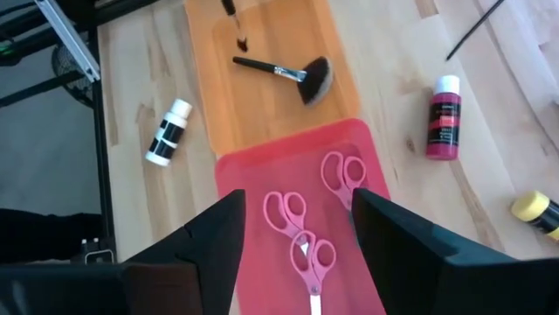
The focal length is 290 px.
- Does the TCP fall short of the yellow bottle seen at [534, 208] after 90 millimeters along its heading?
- yep
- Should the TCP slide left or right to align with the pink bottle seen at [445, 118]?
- Right!
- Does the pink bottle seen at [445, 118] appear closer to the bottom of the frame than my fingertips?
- Nope.
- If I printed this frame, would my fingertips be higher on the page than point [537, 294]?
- Yep.
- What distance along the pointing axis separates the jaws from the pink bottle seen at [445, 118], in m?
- 0.224 meters ahead.
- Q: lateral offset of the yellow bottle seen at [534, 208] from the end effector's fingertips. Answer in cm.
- Approximately 25.3 centimeters right.
